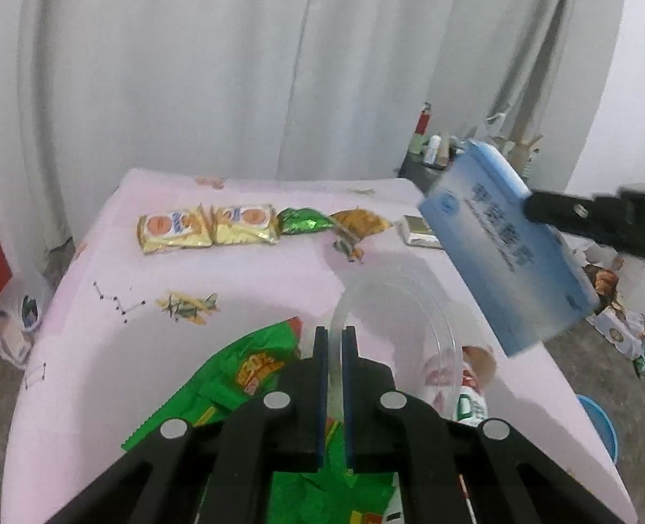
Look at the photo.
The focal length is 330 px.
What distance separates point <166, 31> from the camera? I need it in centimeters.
Estimated at 63.5 cm.
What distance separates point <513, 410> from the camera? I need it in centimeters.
Estimated at 27.1 cm.
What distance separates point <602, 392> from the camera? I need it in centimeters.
Estimated at 82.7 cm.
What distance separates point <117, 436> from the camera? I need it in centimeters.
Estimated at 19.5 cm.
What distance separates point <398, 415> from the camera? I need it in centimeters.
Estimated at 7.1 cm.
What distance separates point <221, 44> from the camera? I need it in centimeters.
Estimated at 70.2 cm.
